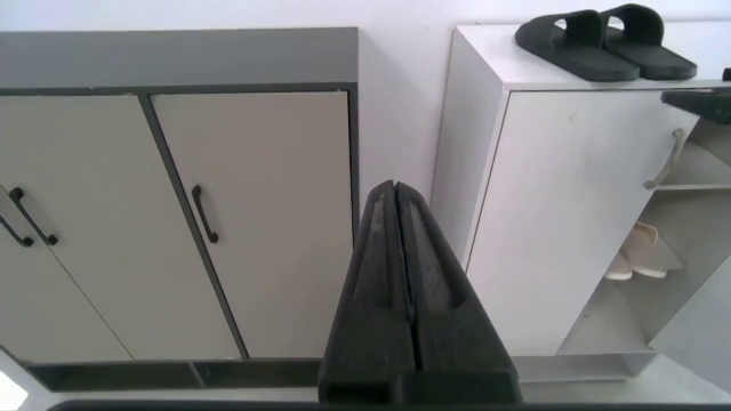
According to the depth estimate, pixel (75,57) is 505 mm from the camera.
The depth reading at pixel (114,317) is 685 mm.
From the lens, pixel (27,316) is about 678 mm away.
